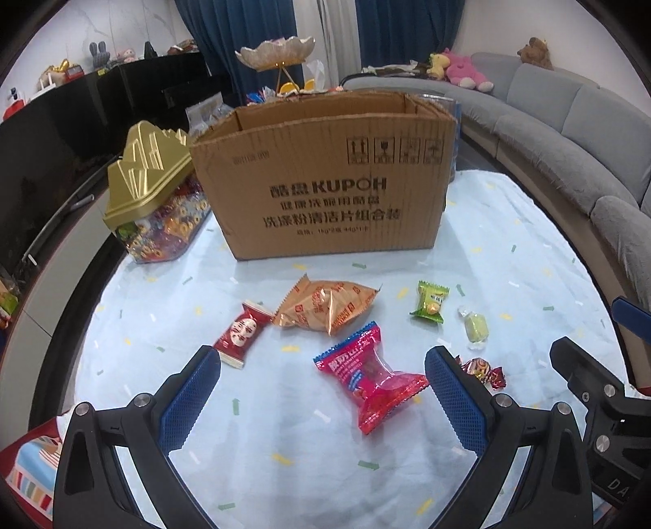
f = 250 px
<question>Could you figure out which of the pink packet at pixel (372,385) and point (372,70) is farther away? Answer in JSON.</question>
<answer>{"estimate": "point (372,70)"}</answer>
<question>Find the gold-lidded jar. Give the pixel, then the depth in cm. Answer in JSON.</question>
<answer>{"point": [151, 191], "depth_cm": 24}</answer>
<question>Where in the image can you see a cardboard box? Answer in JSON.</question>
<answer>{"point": [326, 179]}</answer>
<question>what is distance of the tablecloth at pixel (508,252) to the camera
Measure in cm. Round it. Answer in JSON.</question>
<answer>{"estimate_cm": 24}</answer>
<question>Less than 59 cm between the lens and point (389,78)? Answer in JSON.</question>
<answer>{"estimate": false}</answer>
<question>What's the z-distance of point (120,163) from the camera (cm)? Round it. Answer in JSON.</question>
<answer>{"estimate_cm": 22}</answer>
